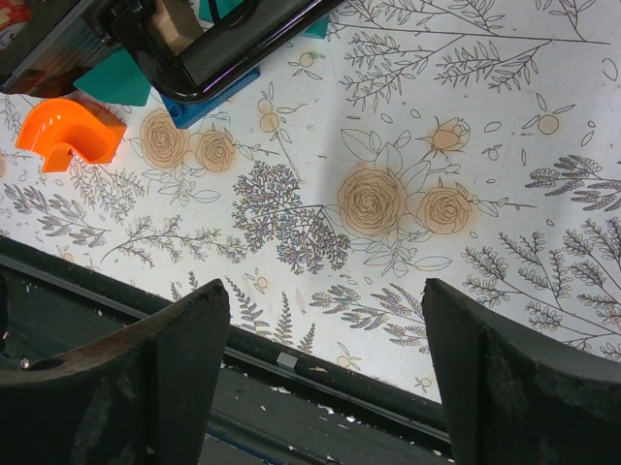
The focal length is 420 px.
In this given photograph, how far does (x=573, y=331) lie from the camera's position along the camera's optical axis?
0.212 m

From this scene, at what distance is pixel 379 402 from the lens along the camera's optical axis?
0.265m

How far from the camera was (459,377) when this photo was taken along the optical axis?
10.8 centimetres

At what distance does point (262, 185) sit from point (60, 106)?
0.498ft

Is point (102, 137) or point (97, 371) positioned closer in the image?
point (97, 371)

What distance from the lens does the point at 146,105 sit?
28.6 centimetres

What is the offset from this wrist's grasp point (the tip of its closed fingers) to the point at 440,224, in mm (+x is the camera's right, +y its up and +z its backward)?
(66, 25, -79)

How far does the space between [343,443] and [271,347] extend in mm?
81

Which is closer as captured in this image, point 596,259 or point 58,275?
point 596,259

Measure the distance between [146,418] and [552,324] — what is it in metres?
0.208

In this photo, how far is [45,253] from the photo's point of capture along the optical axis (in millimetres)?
356

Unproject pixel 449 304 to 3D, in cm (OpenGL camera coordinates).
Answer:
(3.9, -2.0, -11.6)

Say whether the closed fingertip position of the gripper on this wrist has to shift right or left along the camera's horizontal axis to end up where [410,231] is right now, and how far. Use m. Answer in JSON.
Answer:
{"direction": "right", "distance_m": 0.051}

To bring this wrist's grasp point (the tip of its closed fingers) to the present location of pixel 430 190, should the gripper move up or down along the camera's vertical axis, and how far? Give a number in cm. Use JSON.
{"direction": "up", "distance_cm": 4.3}

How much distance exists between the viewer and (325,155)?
24.5 cm

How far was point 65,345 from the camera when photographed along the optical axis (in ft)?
1.186

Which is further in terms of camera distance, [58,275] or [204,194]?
[58,275]

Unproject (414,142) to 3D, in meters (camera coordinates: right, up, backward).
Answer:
(0.056, 0.048, -0.225)

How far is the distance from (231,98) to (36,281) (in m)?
0.246

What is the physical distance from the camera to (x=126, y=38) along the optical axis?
0.227m

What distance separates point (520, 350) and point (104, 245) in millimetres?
315

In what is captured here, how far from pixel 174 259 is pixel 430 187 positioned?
0.184 metres

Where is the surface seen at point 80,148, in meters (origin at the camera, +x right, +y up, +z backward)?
(-0.159, 0.058, -0.296)

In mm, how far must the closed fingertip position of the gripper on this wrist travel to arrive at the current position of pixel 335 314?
118

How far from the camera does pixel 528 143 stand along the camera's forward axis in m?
0.204

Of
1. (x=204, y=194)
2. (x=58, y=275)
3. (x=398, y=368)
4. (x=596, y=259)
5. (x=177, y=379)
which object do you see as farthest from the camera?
(x=58, y=275)

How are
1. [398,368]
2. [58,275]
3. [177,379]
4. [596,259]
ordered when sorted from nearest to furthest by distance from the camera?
[177,379]
[596,259]
[398,368]
[58,275]
